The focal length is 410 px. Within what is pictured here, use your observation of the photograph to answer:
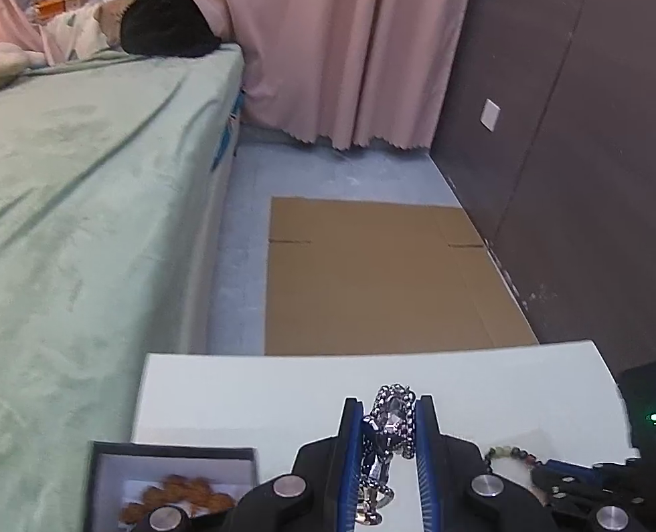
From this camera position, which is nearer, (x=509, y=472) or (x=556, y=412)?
(x=509, y=472)

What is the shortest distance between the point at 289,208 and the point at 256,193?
151 mm

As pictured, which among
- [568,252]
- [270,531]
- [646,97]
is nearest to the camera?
[270,531]

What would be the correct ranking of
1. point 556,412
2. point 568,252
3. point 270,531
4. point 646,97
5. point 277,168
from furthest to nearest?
point 277,168, point 568,252, point 646,97, point 556,412, point 270,531

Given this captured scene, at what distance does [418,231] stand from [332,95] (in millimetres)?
650

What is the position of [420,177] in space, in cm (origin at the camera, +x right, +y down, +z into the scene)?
(36.6, -36.2, 161.0)

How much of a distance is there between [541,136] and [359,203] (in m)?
0.650

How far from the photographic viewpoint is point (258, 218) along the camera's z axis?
129.1cm

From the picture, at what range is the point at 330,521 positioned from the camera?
0.067 meters

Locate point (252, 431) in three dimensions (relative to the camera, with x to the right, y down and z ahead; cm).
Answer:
(-6.0, 12.1, 28.7)

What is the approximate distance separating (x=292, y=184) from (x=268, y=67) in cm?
49.2

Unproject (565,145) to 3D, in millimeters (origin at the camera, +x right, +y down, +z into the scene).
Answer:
(578, -317, 872)

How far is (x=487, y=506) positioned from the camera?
0.208ft

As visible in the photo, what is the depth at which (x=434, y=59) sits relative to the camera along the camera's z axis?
1414 millimetres

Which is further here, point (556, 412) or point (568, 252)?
point (568, 252)

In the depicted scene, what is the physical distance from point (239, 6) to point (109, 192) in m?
1.040

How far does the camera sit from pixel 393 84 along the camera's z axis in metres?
1.486

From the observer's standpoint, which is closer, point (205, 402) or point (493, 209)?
point (205, 402)

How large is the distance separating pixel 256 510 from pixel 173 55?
54.73 inches

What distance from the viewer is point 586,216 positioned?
2.652ft

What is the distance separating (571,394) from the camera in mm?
325

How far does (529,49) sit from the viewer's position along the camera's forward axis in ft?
3.239

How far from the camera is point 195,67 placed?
104.2cm
